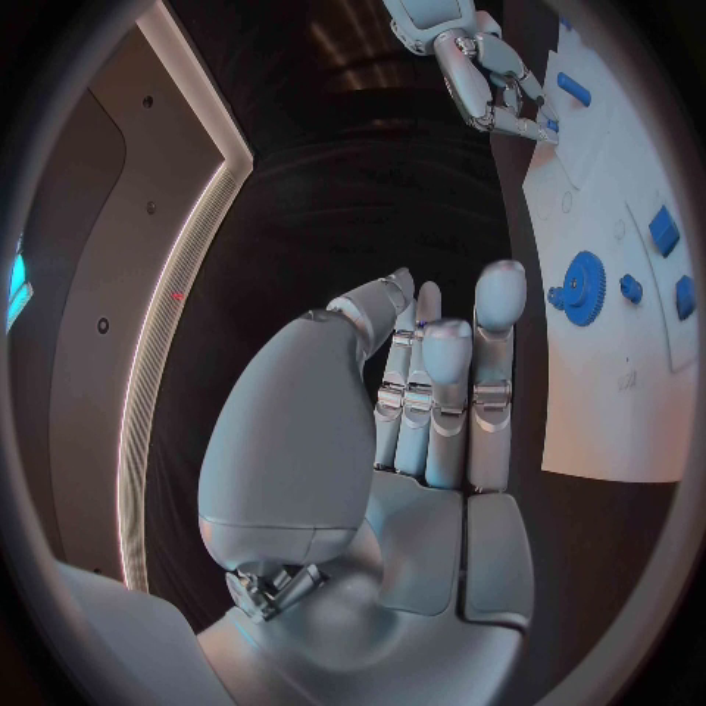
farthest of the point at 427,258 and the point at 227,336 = The point at 227,336
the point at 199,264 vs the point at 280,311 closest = The point at 280,311
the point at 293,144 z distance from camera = 1.21 metres
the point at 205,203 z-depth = 1.05 metres
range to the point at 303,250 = 0.84 metres
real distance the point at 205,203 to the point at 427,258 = 1.52 metres
